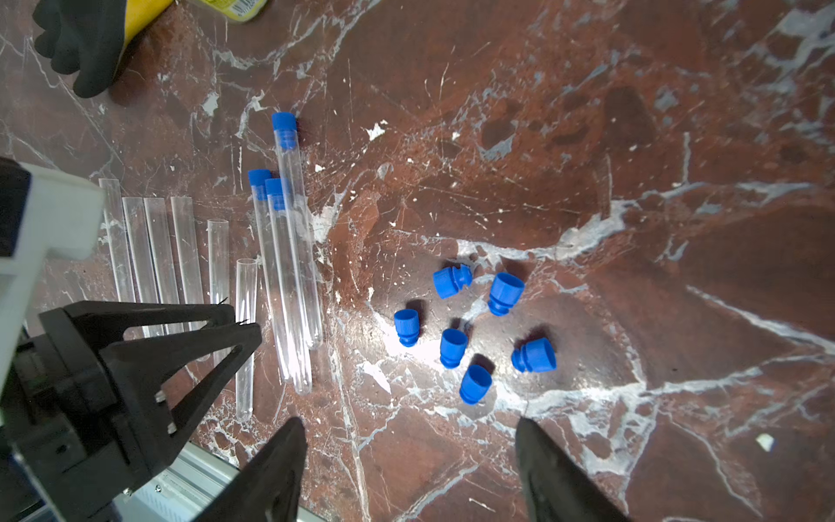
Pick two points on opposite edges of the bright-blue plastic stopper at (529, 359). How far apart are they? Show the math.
Real span ≈ 2.2 cm
Endpoints: (512, 364), (554, 352)
Span in the image = √((554 − 512)² + (364 − 352)²) = 44 px
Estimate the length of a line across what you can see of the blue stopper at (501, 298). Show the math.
Real span ≈ 2.3 cm
Endpoints: (494, 314), (513, 276)
Span in the image = √((513 − 494)² + (314 − 276)²) = 42 px
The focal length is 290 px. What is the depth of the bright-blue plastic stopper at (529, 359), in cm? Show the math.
Depth = focal length × real span ÷ span in the image = 290 × 2.2 ÷ 44 = 14.5 cm
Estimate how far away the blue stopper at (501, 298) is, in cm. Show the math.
Depth = focal length × real span ÷ span in the image = 290 × 2.3 ÷ 42 = 15.9 cm
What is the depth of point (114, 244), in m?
0.34
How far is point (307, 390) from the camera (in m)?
0.25
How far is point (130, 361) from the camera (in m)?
0.13
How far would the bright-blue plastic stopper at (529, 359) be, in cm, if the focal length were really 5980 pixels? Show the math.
Depth = focal length × real span ÷ span in the image = 5980 × 2.2 ÷ 44 = 299.0 cm
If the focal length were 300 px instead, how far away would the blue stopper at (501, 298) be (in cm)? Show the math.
Depth = focal length × real span ÷ span in the image = 300 × 2.3 ÷ 42 = 16.4 cm
